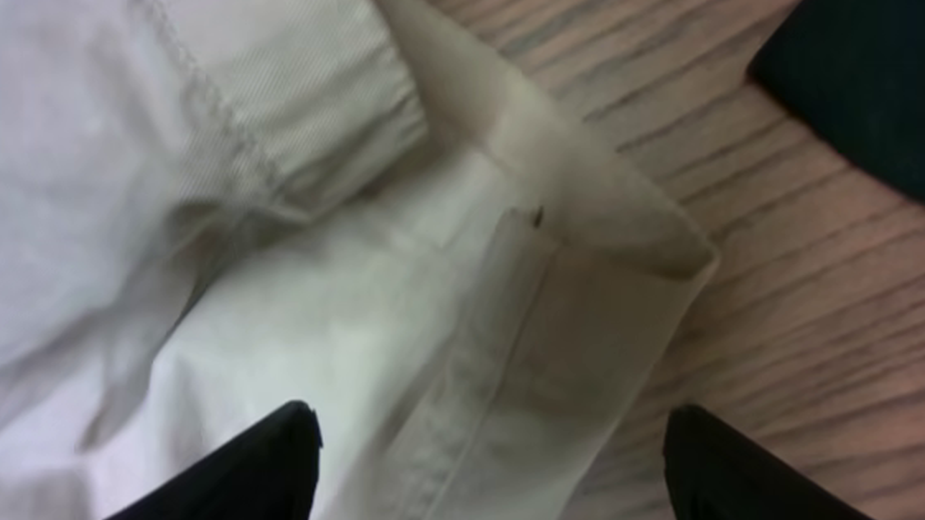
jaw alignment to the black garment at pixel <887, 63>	0.090 m right; 0.057 m up
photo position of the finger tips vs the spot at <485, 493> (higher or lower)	higher
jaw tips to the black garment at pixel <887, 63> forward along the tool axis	0.055 m
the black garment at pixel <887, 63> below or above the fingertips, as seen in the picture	above
